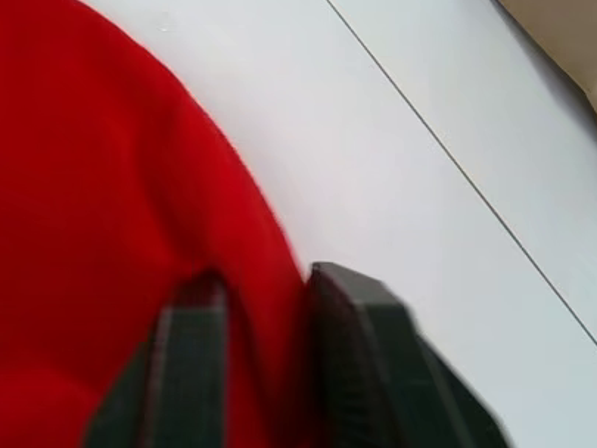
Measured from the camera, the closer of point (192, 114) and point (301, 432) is point (301, 432).
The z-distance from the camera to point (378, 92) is 15 cm.
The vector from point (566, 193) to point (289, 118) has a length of 8 cm.
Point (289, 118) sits 14 cm from the camera.
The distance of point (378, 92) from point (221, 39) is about 4 cm.
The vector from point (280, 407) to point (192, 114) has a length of 7 cm.
